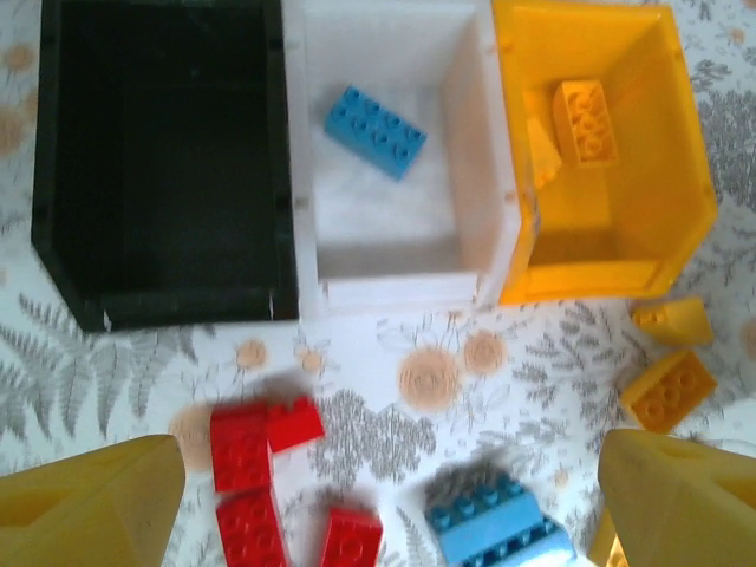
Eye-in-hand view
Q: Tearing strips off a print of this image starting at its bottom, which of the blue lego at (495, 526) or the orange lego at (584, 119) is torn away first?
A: the blue lego
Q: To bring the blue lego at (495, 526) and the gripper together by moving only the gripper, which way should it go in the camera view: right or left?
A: right
